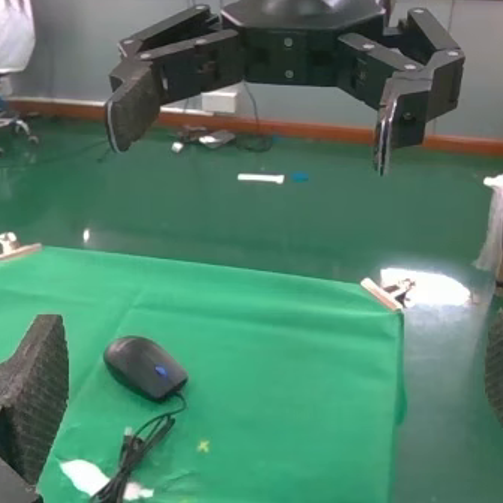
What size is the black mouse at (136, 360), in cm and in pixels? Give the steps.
Physical size: about 9.3 cm
Endpoints: (115, 339), (172, 396)
Size in the image = sqrt((172 - 115)^2 + (396 - 339)^2) = 81 px
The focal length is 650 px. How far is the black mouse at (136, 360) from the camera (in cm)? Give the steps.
Depth = focal length * physical size / size in the image = 650 * 9.3 / 81 = 74.6 cm
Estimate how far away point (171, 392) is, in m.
0.713
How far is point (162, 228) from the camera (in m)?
2.449
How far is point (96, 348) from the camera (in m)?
0.784
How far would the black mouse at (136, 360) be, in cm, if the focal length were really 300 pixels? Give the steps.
Depth = focal length * physical size / size in the image = 300 * 9.3 / 81 = 34.4 cm
